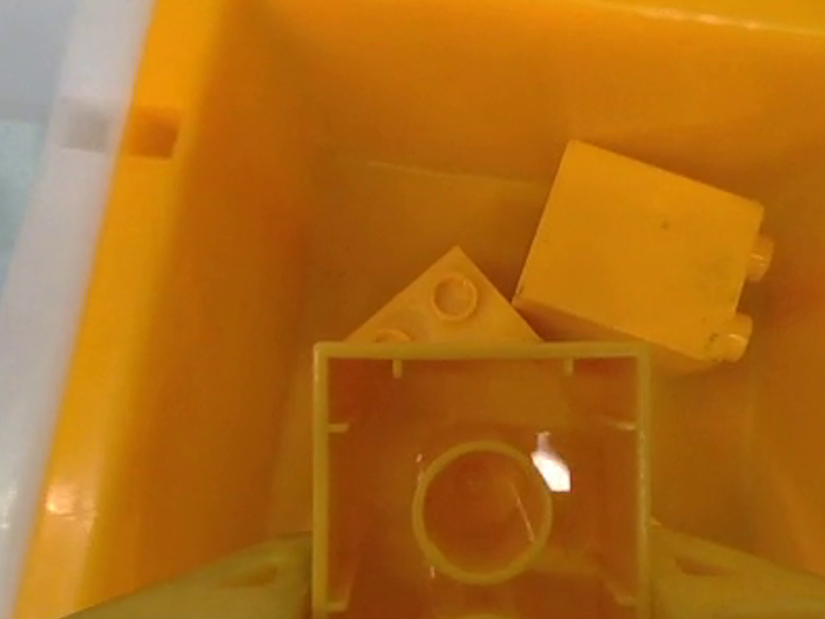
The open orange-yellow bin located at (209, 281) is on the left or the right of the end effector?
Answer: left
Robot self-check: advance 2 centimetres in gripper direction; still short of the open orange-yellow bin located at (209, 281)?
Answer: Yes.
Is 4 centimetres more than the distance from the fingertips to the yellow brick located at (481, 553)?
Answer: Yes.
